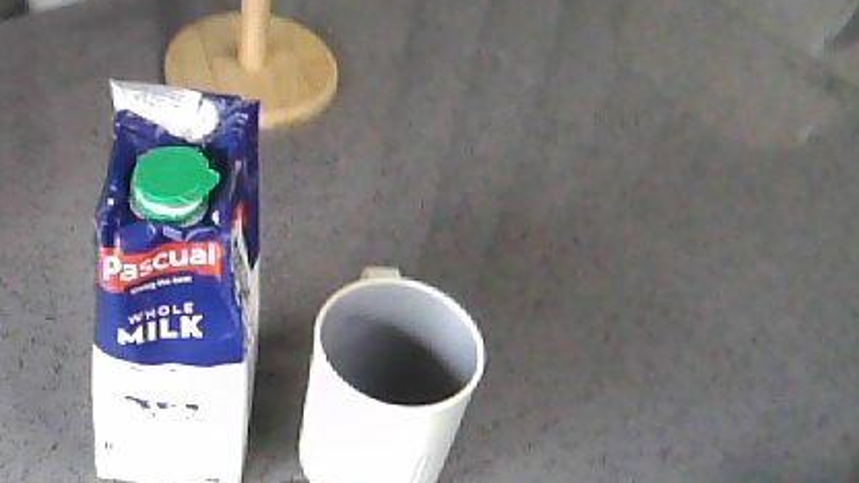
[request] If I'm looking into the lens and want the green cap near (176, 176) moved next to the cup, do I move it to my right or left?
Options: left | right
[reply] left
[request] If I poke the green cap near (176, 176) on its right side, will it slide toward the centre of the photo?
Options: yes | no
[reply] no
